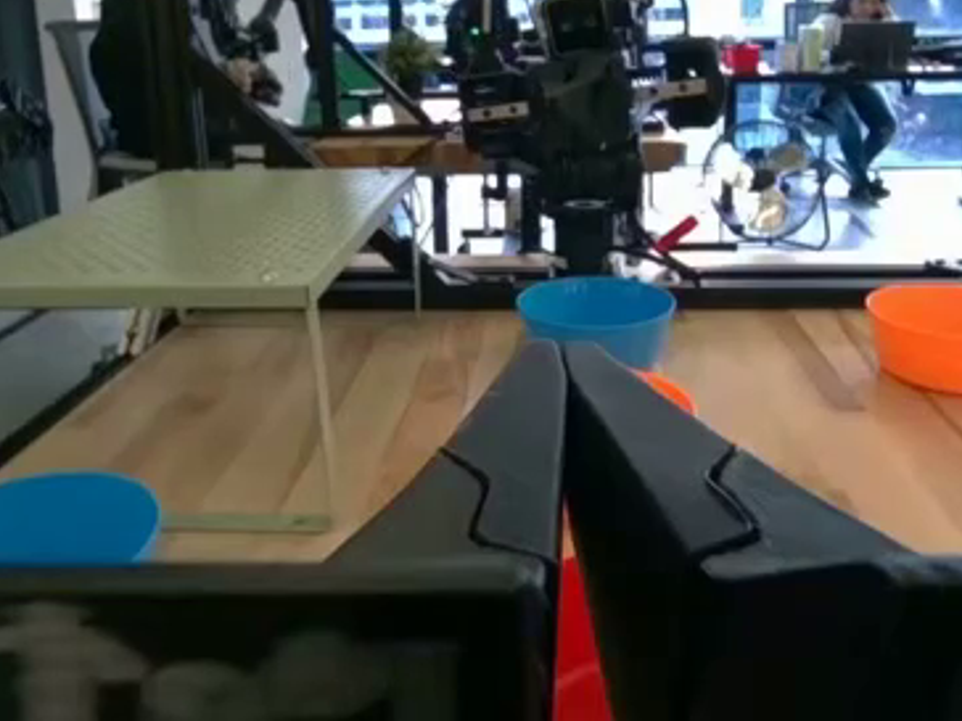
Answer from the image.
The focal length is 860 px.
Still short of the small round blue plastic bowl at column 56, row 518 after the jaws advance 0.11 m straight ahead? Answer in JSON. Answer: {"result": true}
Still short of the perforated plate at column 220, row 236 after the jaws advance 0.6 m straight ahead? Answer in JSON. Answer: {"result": false}
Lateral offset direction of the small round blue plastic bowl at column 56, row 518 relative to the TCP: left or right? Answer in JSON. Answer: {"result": "left"}
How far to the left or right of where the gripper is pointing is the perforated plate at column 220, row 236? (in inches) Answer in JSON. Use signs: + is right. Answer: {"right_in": -6.8}
